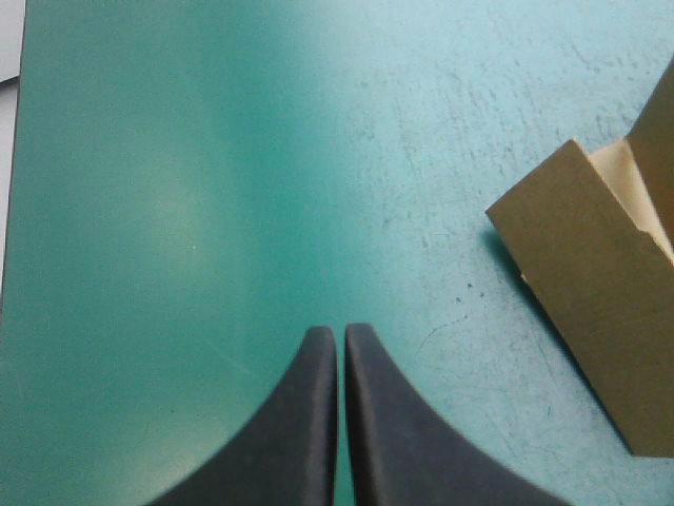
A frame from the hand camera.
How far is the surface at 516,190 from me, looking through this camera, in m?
About 0.32 m.

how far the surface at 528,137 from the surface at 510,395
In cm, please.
About 20 cm.

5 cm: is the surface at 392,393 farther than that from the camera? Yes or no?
Yes.

